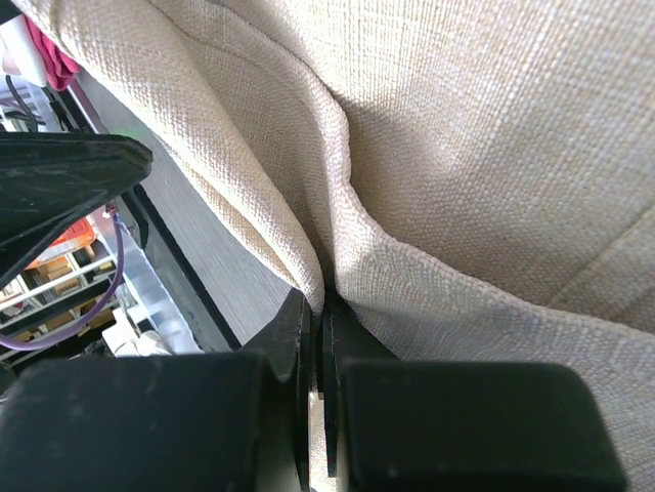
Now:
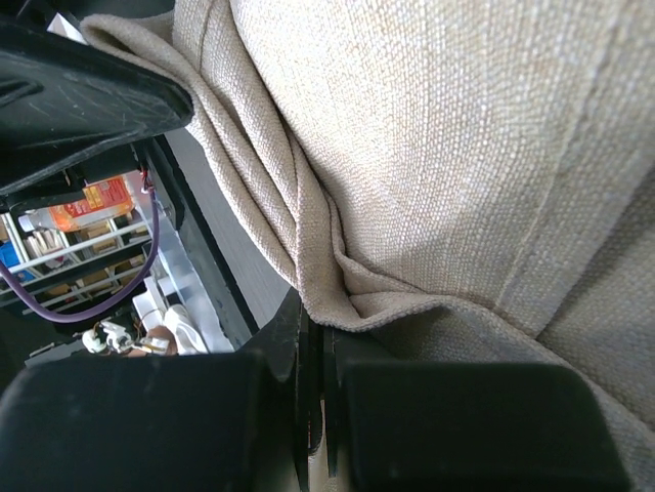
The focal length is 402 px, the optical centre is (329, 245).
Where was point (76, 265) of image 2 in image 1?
[37, 310]
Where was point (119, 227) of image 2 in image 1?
[81, 265]
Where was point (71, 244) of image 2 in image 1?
[30, 288]
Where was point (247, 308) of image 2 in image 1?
[218, 312]
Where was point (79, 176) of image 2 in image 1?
hidden
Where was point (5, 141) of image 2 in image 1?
out of view
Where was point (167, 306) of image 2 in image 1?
[138, 335]
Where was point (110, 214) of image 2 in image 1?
[71, 247]
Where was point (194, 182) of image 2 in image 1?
[155, 195]
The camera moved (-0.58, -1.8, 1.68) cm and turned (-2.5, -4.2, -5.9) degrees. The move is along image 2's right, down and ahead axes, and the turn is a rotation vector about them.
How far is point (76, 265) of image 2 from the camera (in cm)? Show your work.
In image 1: (37, 310)
Lens distortion: small
Without the rotation = (37, 310) rotated by (2.5, 4.2, 5.9) degrees = (77, 262)
Shift in y = 262 - 265 = -3 px, too small to triangulate
Estimated depth ≈ 313.3 cm
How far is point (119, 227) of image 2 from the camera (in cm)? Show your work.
In image 1: (81, 265)
Lens distortion: small
Without the rotation = (81, 265) rotated by (2.5, 4.2, 5.9) degrees = (120, 224)
Shift in y = 224 - 227 = -3 px, too small to triangulate
Estimated depth ≈ 302.3 cm
